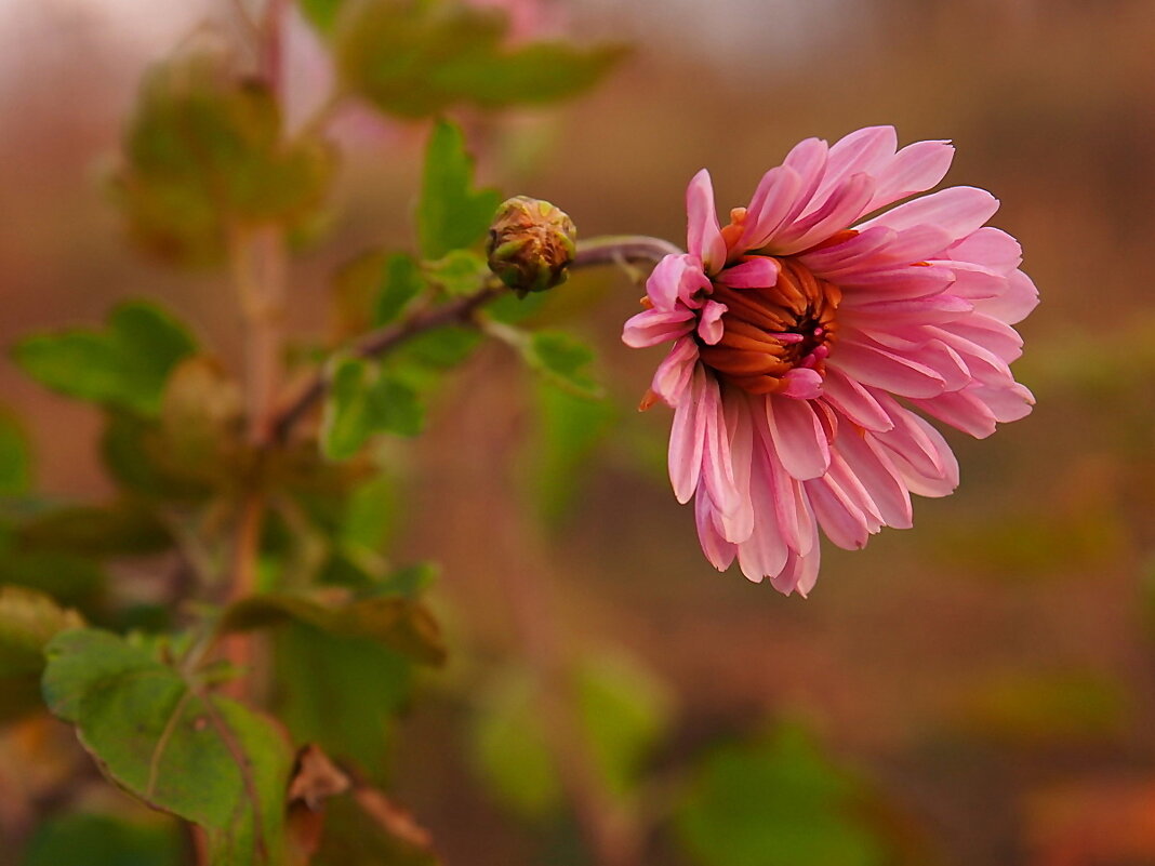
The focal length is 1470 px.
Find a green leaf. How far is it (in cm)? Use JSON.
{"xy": [348, 621], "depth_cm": 17.7}
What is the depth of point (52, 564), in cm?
22.0
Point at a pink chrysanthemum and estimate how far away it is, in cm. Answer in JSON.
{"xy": [831, 349], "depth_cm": 16.7}
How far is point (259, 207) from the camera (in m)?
0.226
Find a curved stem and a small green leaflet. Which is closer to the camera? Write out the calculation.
Curved stem: pixel (463, 315), depth ≈ 17.0 cm
Small green leaflet: pixel (113, 357), depth ≈ 21.1 cm
Compare the depths: 17.0 < 21.1
Closer: curved stem
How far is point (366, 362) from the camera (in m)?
0.185
